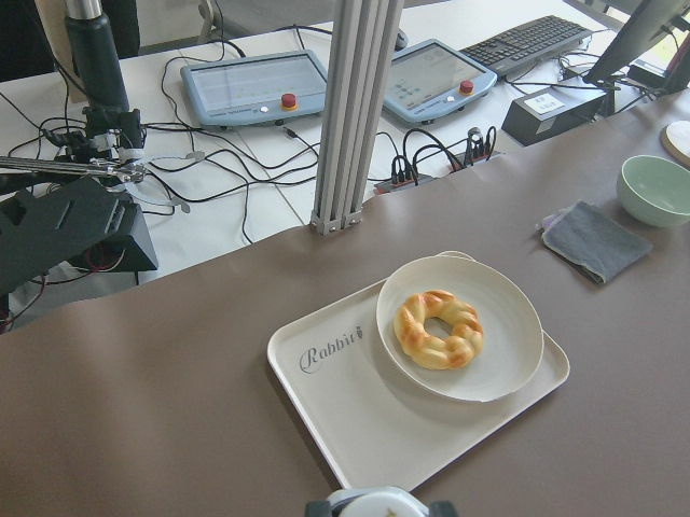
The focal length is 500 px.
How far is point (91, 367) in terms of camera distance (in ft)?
1.74

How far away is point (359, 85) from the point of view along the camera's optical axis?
52.6cm

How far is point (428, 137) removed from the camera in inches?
40.32

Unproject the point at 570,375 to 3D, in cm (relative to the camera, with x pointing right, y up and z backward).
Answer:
(26.6, -13.5, -59.1)

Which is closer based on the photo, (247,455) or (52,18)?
(247,455)

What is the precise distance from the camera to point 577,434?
54.4 cm

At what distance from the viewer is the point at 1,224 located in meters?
0.62

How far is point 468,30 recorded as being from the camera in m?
1.34

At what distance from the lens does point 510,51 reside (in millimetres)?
1249

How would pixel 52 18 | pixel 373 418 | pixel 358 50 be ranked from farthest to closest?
pixel 52 18, pixel 373 418, pixel 358 50

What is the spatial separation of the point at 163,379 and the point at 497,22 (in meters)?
1.32

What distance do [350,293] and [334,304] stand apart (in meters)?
0.04

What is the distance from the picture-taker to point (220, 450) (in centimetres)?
49.2

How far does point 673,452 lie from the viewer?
0.54 metres

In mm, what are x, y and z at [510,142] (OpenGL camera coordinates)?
(348, 251, -1058)

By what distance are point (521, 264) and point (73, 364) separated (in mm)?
566

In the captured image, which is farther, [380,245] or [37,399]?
[380,245]

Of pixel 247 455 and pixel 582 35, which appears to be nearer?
pixel 247 455

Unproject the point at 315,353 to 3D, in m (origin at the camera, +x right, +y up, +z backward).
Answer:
(-0.034, -0.105, -0.569)

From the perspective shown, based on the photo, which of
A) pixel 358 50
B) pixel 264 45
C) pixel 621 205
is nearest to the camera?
pixel 358 50

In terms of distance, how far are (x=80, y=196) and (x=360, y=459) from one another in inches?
19.20

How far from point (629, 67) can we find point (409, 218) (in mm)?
813

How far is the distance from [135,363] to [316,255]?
0.830ft
